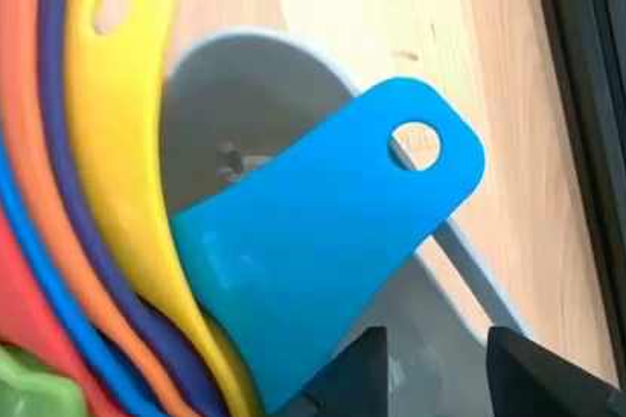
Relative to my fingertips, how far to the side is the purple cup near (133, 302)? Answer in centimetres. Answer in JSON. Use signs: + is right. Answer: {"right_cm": -5.5}
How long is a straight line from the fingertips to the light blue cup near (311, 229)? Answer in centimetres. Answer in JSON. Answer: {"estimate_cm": 3.9}
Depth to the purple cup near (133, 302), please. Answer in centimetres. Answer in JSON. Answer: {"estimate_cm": 8.7}
